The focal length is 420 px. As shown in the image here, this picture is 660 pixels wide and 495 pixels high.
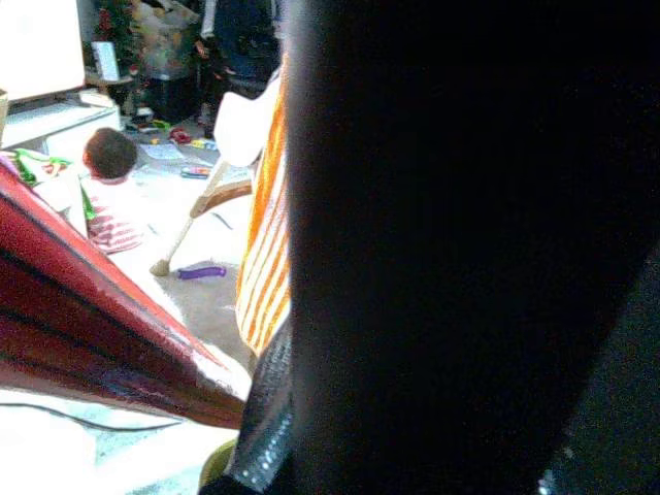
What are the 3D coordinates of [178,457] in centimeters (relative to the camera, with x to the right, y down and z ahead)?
(-31.6, 45.2, 86.4)

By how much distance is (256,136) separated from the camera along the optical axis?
960mm

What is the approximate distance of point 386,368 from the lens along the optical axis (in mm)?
63

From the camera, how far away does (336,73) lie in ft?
0.18

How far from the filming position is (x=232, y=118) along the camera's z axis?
1.02m

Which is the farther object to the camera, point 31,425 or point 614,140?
point 31,425

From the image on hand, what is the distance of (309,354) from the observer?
2.47 inches

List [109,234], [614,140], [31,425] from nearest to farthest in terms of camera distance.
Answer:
1. [614,140]
2. [31,425]
3. [109,234]

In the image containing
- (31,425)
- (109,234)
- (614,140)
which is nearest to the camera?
(614,140)

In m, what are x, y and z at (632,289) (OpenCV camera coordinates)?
(0.041, 0.007, 0.057)

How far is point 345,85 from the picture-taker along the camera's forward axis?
5.6 cm

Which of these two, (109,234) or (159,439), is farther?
(109,234)

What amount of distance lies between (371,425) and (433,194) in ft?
0.12

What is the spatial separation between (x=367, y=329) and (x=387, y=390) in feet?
0.03

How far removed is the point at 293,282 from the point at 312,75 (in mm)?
29

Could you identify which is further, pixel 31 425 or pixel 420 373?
pixel 31 425

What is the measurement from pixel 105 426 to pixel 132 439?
71 millimetres

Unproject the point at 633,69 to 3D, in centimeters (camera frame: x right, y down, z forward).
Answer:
(3.7, -2.1, 5.1)

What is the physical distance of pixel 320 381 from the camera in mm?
64

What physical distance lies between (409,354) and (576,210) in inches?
1.20

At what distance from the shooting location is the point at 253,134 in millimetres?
965

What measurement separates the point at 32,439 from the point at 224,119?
81.2 centimetres

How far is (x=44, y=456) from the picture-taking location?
826 mm
